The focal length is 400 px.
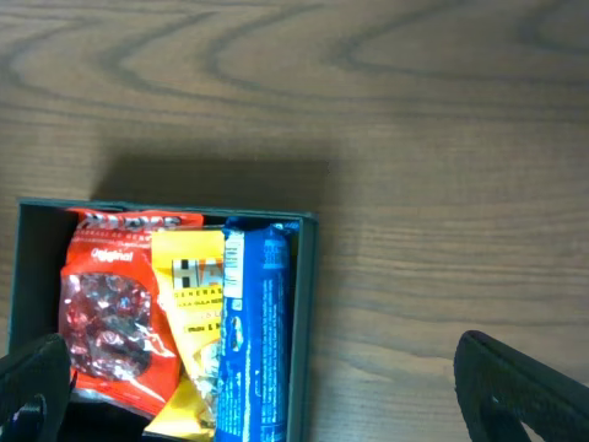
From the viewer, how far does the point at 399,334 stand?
0.983 ft

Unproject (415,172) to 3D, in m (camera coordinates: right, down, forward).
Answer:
(0.088, -0.036, 0.303)

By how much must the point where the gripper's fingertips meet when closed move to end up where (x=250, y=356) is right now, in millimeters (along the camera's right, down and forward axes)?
(-17, 45, 138)

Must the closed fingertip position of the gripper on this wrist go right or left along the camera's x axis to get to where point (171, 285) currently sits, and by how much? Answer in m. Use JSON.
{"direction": "left", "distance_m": 0.074}

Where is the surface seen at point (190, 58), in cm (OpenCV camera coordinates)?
(-8.7, -13.6, 32.5)

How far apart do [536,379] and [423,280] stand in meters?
0.23

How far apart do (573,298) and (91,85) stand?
409 mm

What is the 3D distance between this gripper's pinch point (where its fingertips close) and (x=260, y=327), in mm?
145

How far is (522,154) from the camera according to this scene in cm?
29.6

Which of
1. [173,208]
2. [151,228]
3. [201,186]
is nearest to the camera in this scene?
[173,208]

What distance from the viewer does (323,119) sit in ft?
1.02

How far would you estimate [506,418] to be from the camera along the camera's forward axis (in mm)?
79

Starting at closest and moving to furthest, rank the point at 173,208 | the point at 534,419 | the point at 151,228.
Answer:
the point at 534,419 < the point at 173,208 < the point at 151,228

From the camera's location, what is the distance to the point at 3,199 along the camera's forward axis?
0.34 meters

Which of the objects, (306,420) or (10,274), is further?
(10,274)

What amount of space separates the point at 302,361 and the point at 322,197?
12.1cm

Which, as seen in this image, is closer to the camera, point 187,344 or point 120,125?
point 187,344

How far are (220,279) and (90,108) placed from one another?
19.9 cm

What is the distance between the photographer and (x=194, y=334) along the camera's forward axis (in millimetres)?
262

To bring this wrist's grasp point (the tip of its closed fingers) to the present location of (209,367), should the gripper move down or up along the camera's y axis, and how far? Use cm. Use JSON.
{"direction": "down", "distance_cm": 6.4}

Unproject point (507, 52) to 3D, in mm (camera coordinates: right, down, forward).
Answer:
(152, -122, 300)

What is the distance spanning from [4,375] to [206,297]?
197mm

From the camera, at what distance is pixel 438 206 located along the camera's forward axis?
0.985 ft

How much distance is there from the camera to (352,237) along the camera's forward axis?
30.6 cm

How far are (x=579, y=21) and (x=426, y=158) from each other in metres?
0.14

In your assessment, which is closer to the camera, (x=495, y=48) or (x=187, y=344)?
(x=187, y=344)

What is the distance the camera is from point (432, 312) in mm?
298
